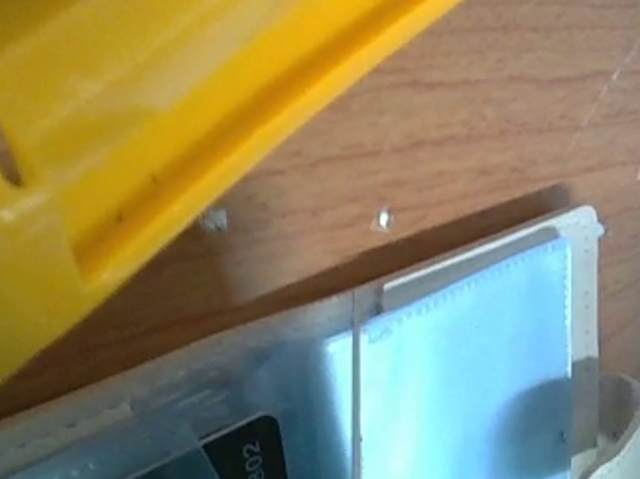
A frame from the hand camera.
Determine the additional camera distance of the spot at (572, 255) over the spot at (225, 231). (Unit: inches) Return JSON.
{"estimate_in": 1.6}
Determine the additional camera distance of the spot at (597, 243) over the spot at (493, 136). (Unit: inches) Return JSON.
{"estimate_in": 1.0}
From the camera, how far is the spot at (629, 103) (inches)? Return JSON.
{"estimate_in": 6.5}
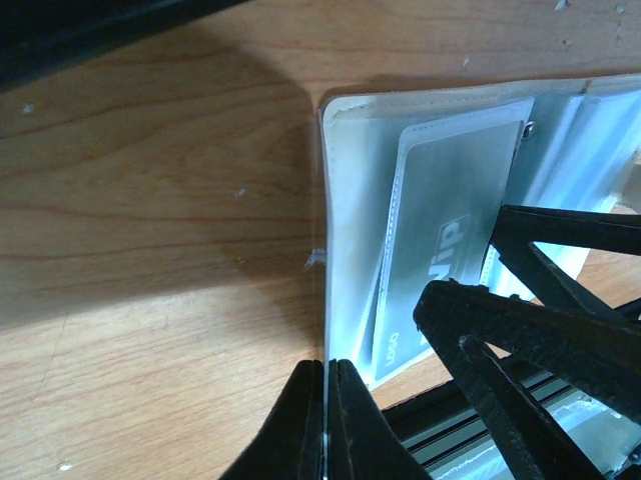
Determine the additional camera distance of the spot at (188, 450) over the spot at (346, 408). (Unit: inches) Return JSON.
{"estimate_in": 2.6}
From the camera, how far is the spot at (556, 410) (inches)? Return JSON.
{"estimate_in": 12.8}
